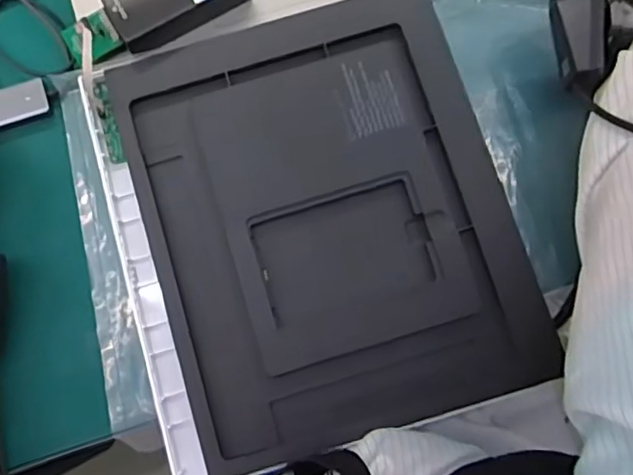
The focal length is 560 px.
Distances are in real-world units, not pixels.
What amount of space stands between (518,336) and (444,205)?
10.0cm

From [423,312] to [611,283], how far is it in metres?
0.124

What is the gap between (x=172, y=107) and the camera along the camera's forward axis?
40.1 cm

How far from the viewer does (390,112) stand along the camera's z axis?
0.410 m

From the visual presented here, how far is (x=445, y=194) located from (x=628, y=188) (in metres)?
0.112

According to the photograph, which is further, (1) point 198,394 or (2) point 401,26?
(2) point 401,26

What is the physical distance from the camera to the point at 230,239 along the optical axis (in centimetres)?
39.3

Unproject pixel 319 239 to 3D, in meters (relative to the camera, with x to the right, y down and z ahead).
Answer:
(0.002, 0.001, 0.405)

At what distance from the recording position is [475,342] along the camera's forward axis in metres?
0.395

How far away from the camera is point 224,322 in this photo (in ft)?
1.283

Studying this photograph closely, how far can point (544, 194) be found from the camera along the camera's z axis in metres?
0.430

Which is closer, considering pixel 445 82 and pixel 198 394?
pixel 198 394

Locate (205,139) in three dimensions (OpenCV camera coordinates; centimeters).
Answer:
(-8.0, -7.0, 39.8)

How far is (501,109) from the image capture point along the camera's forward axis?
445mm

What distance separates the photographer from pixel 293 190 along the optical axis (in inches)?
15.83

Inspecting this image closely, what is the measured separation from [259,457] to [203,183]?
0.191m

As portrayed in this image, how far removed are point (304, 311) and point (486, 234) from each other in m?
0.136

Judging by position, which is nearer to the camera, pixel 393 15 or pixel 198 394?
pixel 198 394

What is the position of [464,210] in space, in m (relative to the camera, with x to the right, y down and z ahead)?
(0.103, -0.019, 0.401)

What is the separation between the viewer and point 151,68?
1.314 feet

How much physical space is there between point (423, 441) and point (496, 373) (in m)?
0.078
